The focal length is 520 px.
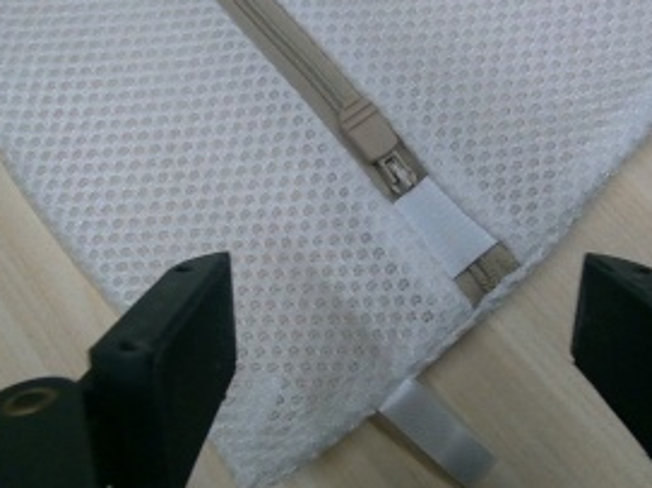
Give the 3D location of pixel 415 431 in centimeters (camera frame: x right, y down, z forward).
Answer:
(2.2, 4.7, 12.8)

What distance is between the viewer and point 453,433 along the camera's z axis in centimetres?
12.6

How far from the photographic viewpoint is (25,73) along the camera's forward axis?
155mm

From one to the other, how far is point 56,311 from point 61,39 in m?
0.08

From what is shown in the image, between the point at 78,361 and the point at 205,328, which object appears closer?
the point at 205,328

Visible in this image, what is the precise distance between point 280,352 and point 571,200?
0.282 ft

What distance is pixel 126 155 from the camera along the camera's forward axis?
14.7cm

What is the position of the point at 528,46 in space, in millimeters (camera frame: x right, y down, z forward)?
(56, -55, 142)

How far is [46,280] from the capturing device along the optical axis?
0.475 feet

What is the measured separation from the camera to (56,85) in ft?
0.50

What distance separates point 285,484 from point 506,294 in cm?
7.3

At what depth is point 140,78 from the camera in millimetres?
152

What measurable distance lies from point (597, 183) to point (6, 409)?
0.14m

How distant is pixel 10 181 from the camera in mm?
151

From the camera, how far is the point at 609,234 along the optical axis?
0.13 meters

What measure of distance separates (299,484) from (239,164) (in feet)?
0.28

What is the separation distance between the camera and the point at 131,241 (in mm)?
143

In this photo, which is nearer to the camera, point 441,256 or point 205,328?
point 205,328

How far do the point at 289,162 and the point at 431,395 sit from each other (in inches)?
2.80

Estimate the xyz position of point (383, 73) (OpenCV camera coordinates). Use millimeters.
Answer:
(16, -47, 145)

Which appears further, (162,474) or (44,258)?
(44,258)
